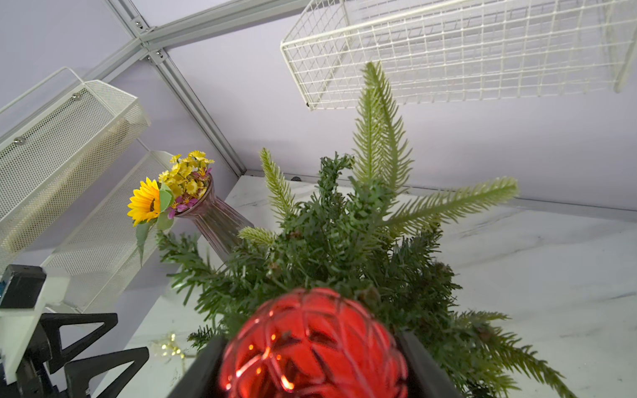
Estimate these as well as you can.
* **farther of the spot at pixel (x=28, y=186) and the red glittery faceted ball at (x=313, y=379):** spot at pixel (x=28, y=186)
* **the spot at pixel (x=151, y=5) z distance from camera (cm):** 54
* **which farther the spot at pixel (x=27, y=321) or the spot at pixel (x=207, y=91):** spot at pixel (x=207, y=91)
* **far object the spot at pixel (x=136, y=261) vs the spot at pixel (x=586, y=247):** spot at pixel (x=136, y=261)
* **d(the red glittery faceted ball at (x=313, y=379), the spot at pixel (x=28, y=186)) (cm):** 63
* **distance between the spot at pixel (x=564, y=284) and the spot at pixel (x=136, y=261) (cm):** 70
